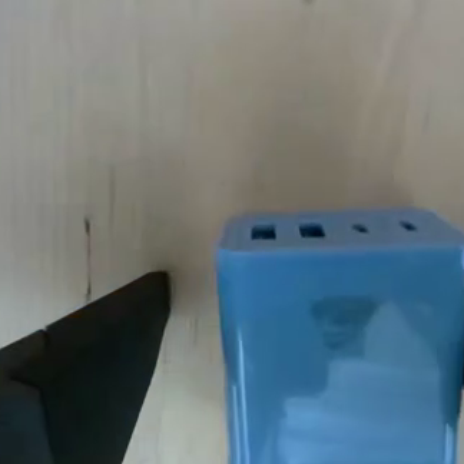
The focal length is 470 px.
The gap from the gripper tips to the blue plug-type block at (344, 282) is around 3.7 cm.
